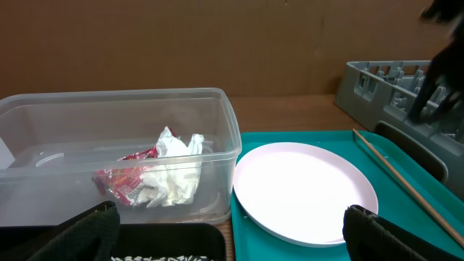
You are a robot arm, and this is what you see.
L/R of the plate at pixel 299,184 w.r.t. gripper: right
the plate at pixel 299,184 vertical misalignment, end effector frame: down by 14.3 cm
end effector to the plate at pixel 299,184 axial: 19.7 cm
